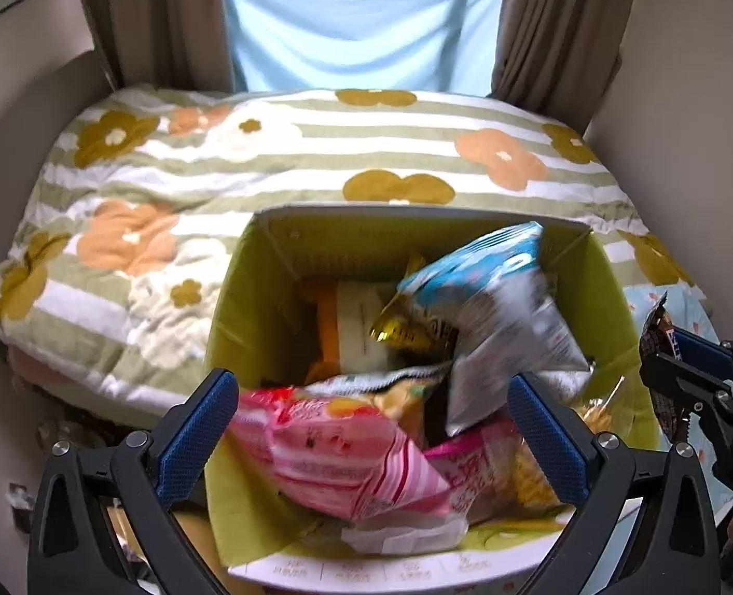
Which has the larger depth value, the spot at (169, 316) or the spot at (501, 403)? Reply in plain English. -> As for the spot at (169, 316) and the spot at (501, 403), the farther away is the spot at (169, 316).
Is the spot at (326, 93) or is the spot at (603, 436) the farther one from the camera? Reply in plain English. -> Of the spot at (326, 93) and the spot at (603, 436), the more remote from the camera is the spot at (326, 93).
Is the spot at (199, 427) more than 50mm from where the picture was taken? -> Yes.
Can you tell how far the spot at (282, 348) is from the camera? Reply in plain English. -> In this image, the depth of the spot at (282, 348) is roughly 284mm.
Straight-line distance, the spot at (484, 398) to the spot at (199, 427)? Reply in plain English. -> As the crow flies, the spot at (484, 398) to the spot at (199, 427) is 171mm.
